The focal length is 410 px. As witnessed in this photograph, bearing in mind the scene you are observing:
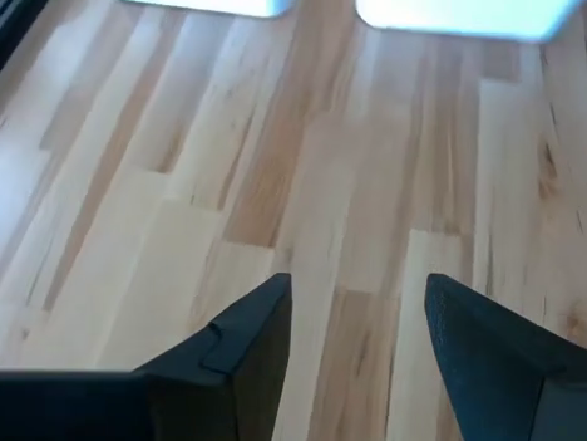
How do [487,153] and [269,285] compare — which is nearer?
[269,285]

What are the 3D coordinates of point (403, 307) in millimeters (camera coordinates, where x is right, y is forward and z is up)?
(70, 251, -55)

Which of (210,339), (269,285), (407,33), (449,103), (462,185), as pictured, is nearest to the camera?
(210,339)

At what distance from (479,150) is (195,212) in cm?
21.4

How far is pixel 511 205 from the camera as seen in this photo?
0.271 meters

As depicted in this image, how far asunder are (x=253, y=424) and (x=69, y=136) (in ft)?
1.090

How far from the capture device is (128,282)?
280 millimetres

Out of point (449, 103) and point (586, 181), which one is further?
point (449, 103)

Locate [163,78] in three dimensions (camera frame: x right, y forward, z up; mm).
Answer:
(-109, 354, 120)

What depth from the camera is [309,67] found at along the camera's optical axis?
0.343 m

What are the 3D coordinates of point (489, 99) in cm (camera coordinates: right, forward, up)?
(15.6, 30.9, 9.6)

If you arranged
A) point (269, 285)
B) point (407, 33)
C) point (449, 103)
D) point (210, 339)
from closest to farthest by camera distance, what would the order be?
point (210, 339) < point (269, 285) < point (449, 103) < point (407, 33)

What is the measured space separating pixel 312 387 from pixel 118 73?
0.993ft

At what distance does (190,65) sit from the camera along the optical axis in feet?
1.172

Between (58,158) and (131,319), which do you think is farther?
(58,158)

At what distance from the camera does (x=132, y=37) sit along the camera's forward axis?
0.379m

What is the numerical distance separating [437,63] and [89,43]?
1.012 ft

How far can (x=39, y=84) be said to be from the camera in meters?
0.365

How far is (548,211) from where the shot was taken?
0.266m

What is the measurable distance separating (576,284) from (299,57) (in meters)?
0.273

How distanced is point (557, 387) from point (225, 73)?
34.4 centimetres

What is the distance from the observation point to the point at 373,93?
1.062ft

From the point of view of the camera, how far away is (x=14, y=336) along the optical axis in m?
0.273
